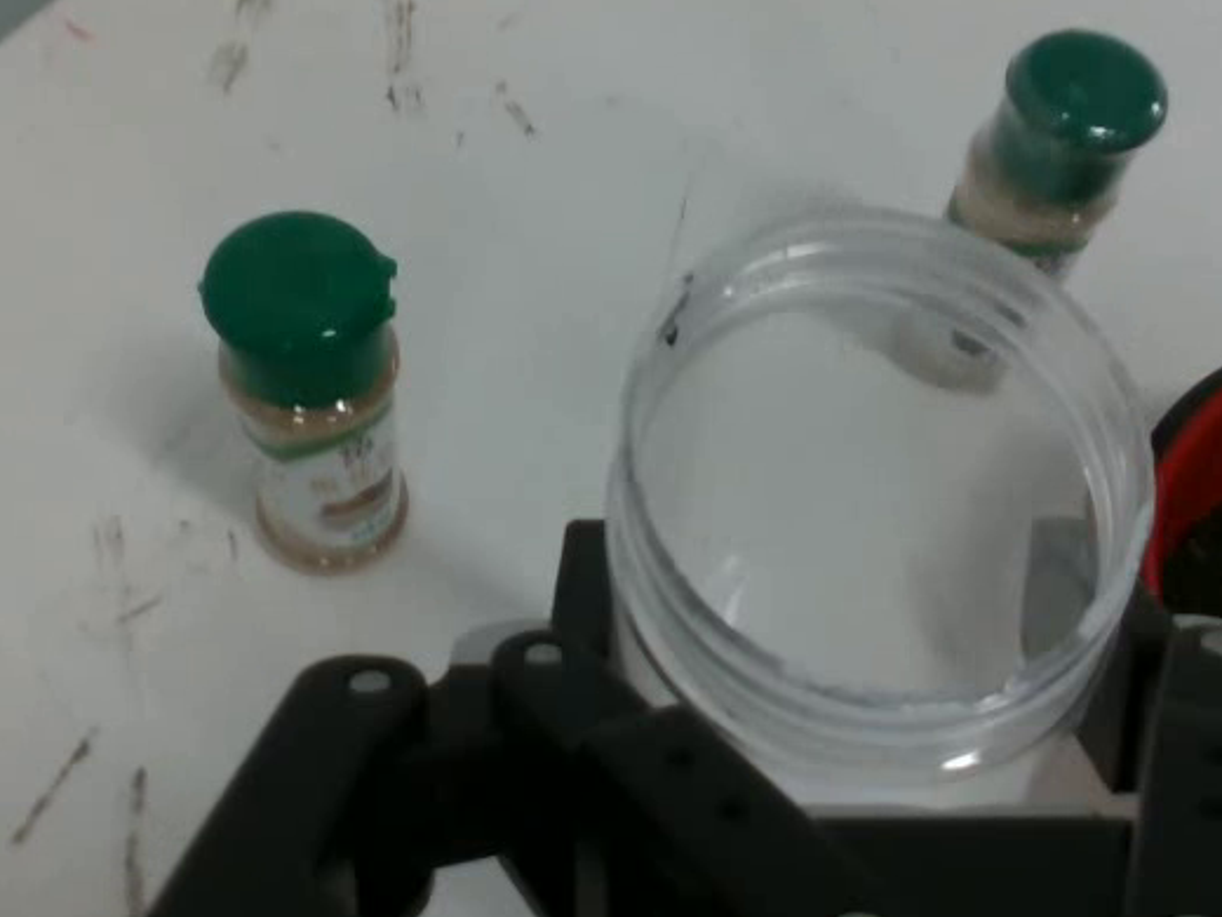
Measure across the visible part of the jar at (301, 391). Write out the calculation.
Real span ≈ 3.3 cm
Endpoints: (231, 395), (393, 387)
Span in the image = sqrt((393 - 231)^2 + (395 - 387)^2) = 162 px
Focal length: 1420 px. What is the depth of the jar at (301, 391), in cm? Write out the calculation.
Distance from the camera = focal length * real span / span in the image = 1420 * 3.3 / 162 = 28.9 cm
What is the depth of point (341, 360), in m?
0.28
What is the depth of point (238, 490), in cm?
36.8
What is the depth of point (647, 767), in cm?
11.6
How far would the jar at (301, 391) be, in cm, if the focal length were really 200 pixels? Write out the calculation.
Distance from the camera = focal length * real span / span in the image = 200 * 3.3 / 162 = 4.1 cm
